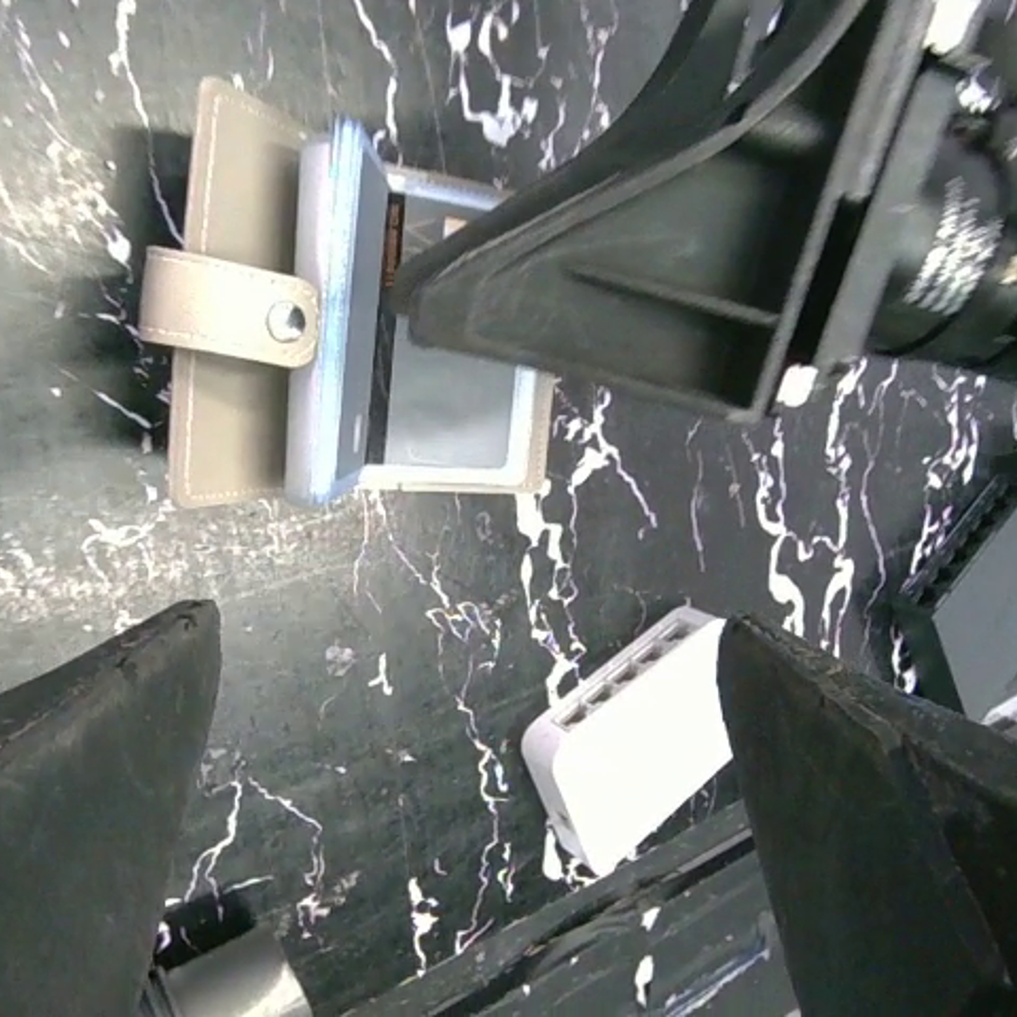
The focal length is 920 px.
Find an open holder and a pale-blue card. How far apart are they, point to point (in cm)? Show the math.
Open holder: at (229, 340), depth ~ 21.2 cm
Pale-blue card: at (344, 320), depth ~ 23.2 cm
Gap in the image plane ~ 2.5 cm
Depth gap = 23.2 - 21.2 = 2.0 cm
Distance = sqrt(gap in the image plane**2 + depth gap**2) = sqrt(2.5**2 + 2.0**2) = 3.2 cm
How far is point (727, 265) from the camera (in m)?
0.210
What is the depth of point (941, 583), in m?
0.491
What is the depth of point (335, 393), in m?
0.233
